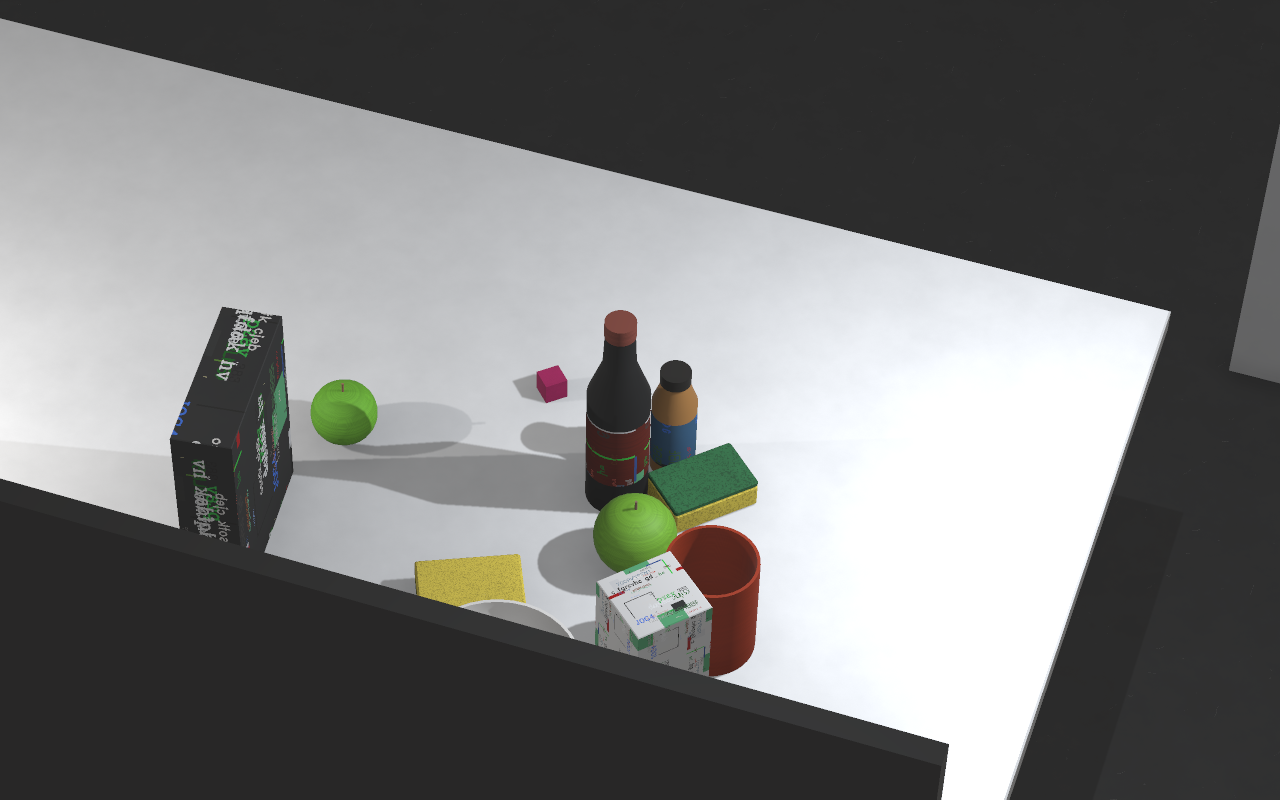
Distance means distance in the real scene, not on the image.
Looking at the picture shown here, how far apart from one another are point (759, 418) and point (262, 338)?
52.2 cm

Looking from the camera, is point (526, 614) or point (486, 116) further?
point (486, 116)

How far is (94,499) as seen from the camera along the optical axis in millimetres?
3357

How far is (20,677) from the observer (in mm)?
2720

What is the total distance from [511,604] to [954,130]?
6.845 feet

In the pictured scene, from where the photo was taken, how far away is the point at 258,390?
318.5 cm

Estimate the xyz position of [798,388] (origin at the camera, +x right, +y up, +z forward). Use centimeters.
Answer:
(15.6, 1.1, 347.7)

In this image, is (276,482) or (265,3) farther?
(265,3)

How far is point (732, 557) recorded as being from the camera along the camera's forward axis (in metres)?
3.224

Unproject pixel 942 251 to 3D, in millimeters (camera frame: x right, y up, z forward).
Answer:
(425, 209, 4969)

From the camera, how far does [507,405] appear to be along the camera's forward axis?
3453 mm

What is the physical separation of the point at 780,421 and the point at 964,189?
5.497ft

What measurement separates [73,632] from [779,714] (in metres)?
0.562

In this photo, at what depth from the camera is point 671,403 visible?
332.1cm

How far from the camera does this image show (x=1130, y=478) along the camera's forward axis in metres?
4.682

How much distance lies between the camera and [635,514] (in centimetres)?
326.3

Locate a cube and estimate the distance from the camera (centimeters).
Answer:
(552, 384), 344.2 centimeters

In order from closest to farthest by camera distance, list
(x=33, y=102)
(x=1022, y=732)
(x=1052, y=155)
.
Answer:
(x=1022, y=732)
(x=33, y=102)
(x=1052, y=155)
